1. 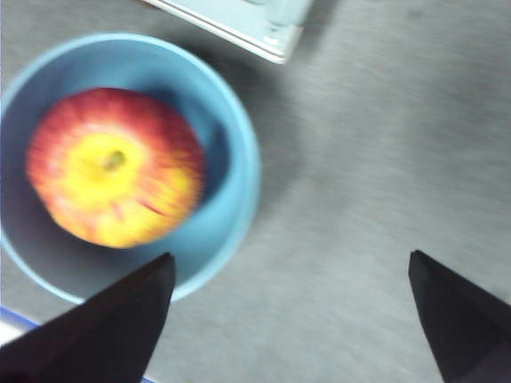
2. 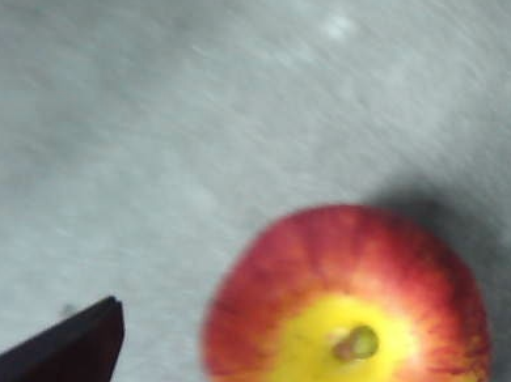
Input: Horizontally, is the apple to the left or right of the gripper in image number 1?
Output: Left.
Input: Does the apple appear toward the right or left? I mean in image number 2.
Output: Right.
